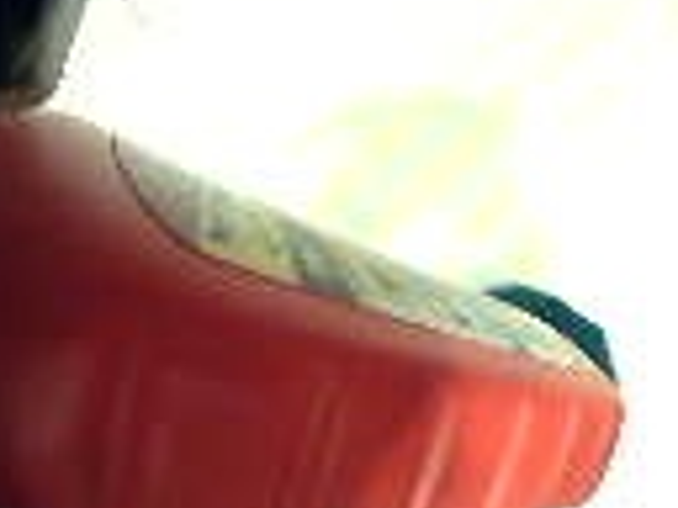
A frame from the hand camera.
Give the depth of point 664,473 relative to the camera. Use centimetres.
About 26.9 cm.
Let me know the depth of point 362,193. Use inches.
About 16.2 in.
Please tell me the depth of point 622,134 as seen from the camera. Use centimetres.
About 35.5 cm.
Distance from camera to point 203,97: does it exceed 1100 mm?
No.
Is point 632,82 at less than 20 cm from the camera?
No.
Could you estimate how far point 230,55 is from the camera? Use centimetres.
About 49.9 cm.
